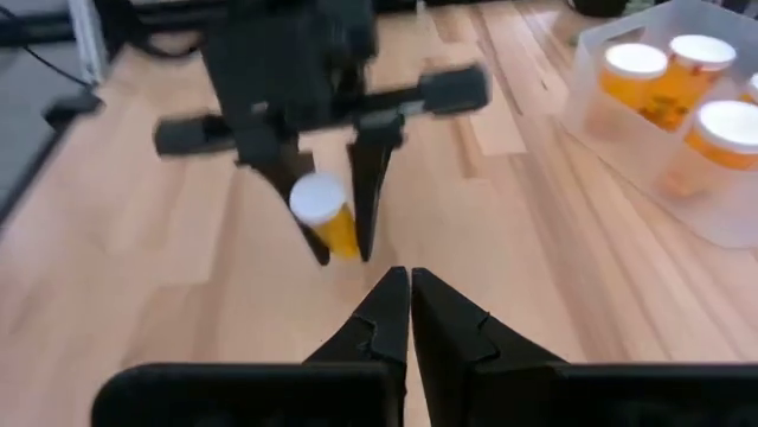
true width of the round white cap near (316, 196)	3.0 centimeters.
camera-to-round white cap near (316, 196) distance	20.8 centimeters.
